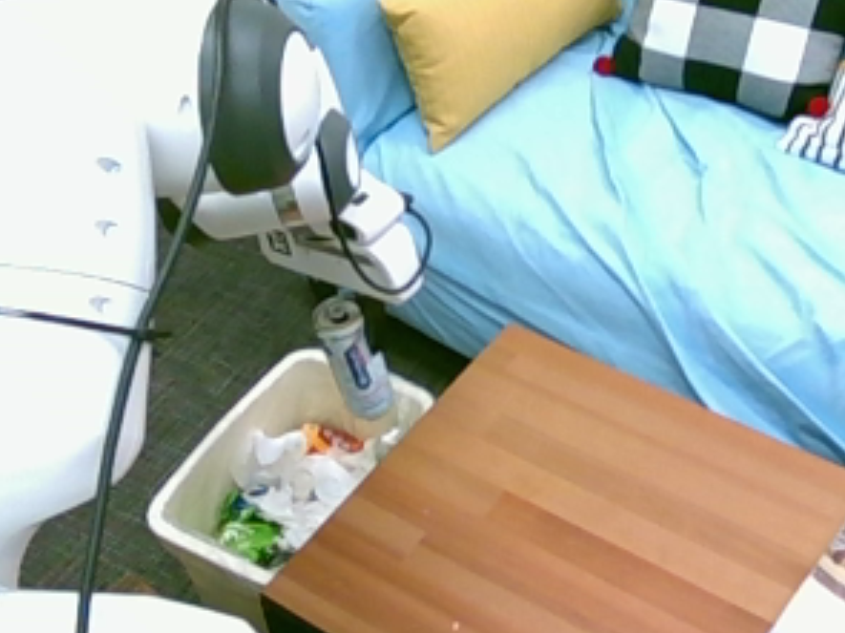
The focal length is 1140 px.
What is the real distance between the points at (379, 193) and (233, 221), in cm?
17.0
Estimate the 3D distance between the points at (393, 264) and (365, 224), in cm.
5.1
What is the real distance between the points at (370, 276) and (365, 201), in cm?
8.0
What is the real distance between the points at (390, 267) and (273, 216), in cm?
15.0
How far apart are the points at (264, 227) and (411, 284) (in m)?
0.179
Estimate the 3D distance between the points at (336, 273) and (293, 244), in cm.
5.9
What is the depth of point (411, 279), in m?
1.131
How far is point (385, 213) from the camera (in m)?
1.092
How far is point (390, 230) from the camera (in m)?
1.108
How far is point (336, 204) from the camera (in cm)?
99.5
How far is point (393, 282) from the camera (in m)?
1.117
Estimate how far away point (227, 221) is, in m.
0.991
